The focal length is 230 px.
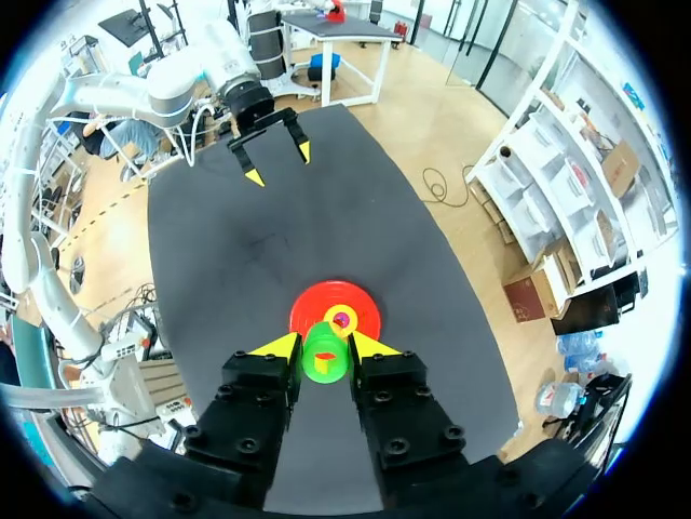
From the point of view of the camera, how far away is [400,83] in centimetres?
190.6

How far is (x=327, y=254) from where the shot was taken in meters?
0.468

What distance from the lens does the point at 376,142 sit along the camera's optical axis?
575 mm

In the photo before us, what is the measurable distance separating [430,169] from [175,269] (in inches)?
64.80

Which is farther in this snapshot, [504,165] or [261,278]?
[504,165]

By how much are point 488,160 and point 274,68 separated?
1.902 metres

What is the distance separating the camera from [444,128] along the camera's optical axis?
5.505 feet

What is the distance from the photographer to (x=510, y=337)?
1104 millimetres

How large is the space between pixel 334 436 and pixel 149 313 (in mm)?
1044

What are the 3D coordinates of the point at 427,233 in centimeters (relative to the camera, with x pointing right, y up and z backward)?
(21.6, 4.5, -49.2)

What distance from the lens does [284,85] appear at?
1.710 meters

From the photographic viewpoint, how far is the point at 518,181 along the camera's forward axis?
1.056 m

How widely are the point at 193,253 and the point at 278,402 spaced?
0.497 m

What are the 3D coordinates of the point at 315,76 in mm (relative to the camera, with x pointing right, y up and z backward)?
(-170, 1766, -1784)

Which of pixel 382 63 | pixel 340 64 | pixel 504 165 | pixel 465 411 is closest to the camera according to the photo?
pixel 465 411

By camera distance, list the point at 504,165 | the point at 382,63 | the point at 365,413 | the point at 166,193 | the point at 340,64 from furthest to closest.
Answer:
the point at 340,64, the point at 382,63, the point at 504,165, the point at 166,193, the point at 365,413

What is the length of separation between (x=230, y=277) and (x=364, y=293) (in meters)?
0.275

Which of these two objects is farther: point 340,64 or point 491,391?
point 340,64

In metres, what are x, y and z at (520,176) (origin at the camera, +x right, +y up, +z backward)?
(1.249, 0.503, -1.068)

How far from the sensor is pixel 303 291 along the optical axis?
441 mm

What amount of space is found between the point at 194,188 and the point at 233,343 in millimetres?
406

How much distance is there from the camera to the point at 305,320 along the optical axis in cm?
40.0

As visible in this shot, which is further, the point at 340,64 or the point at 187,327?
the point at 340,64
